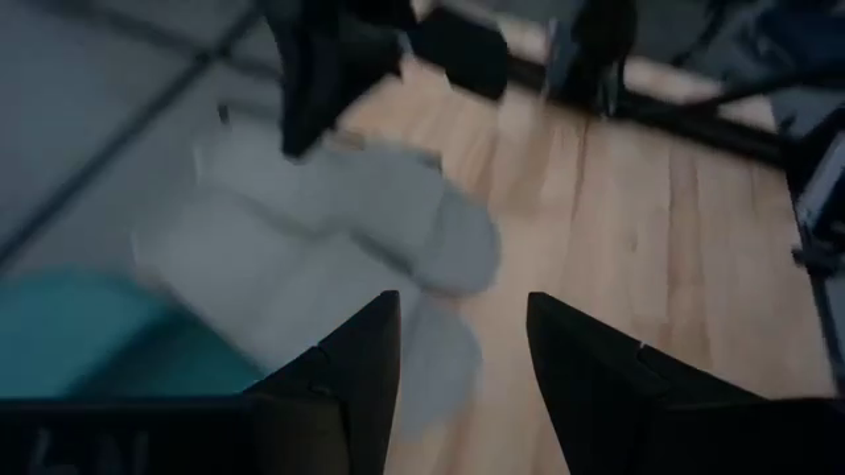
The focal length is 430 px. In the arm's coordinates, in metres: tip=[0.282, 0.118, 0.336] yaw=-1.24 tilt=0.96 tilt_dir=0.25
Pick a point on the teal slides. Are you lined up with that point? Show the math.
Teal slides: at (79, 329)
Spot straight below the gripper: (409, 441)
Offset right in the image ≈ -0.189 m
Offset up in the image ≈ 0.046 m
Image right, in the arm's axes = (cos(yaw), sin(yaw)) = (cos(-1.24), sin(-1.24)) = (0.325, -0.946)
Image up, in the arm's axes = (-sin(yaw), cos(yaw)) = (0.946, 0.325)
Move = offset right × image right + offset up × image up = -0.189 × (0.325, -0.946) + 0.046 × (0.946, 0.325) = (-0.018, 0.194) m
Target = tip + move = (0.282, 0.118) + (-0.018, 0.194) = (0.264, 0.312) m
Distance to move = √((-0.018)² + 0.194²) = 0.195 m
Lined up (within 0.02 m)? 0.195 ≥ 0.02, so no
